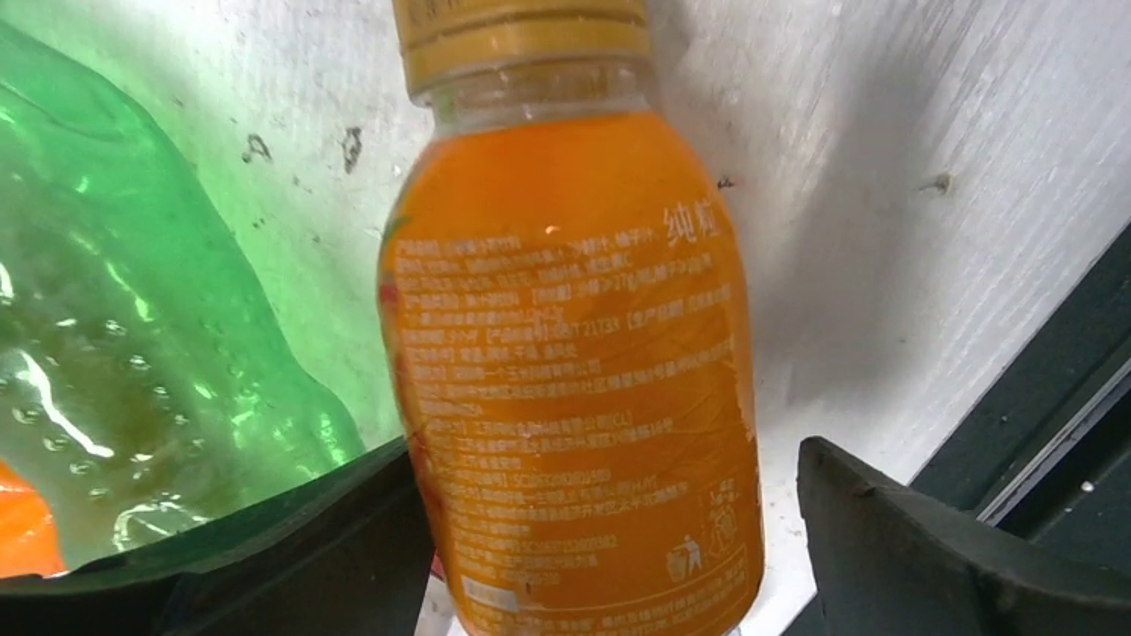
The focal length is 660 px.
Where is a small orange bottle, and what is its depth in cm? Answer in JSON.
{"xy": [570, 381], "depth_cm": 9.2}
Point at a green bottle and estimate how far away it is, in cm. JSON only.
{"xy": [138, 336], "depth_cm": 12.4}
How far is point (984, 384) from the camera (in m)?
0.153
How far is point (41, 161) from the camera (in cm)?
11.7
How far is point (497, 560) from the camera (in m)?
0.104
